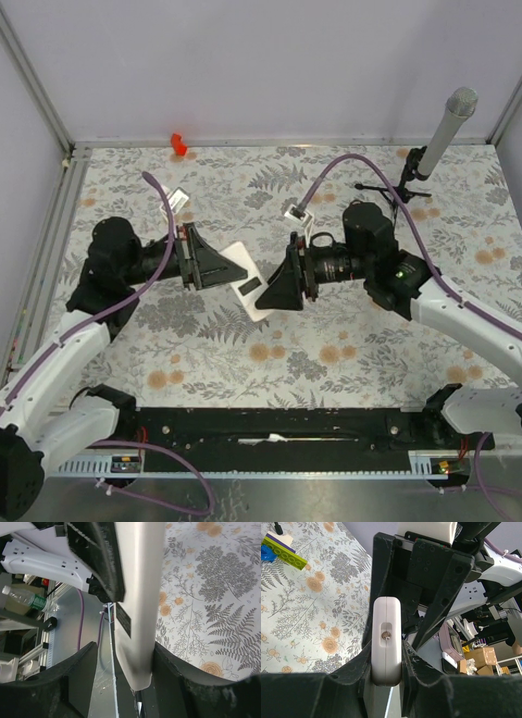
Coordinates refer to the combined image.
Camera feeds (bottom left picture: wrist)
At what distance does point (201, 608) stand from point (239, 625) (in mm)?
82

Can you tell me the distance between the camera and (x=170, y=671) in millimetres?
83

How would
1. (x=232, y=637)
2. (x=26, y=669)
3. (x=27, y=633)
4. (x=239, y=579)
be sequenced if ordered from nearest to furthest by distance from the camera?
(x=232, y=637), (x=239, y=579), (x=26, y=669), (x=27, y=633)

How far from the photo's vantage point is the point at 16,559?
376mm

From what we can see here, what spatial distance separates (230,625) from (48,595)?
0.92 m

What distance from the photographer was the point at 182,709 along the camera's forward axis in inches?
2.51

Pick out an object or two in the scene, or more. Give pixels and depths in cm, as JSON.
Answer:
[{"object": "remote", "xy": [135, 603], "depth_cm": 10.5}]

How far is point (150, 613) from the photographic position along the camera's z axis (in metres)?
0.11

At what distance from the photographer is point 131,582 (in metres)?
0.10

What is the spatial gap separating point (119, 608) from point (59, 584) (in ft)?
2.89

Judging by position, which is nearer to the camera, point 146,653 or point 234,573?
point 146,653

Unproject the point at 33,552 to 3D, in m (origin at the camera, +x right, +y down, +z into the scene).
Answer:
(-0.220, -0.153, 0.390)

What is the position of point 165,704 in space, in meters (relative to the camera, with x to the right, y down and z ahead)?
(0.018, 0.043, 0.090)

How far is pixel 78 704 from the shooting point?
85mm

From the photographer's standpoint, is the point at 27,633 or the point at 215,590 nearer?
the point at 215,590

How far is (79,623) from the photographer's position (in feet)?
2.18

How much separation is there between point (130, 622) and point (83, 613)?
0.58 m

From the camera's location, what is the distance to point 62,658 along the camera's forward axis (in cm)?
66.1
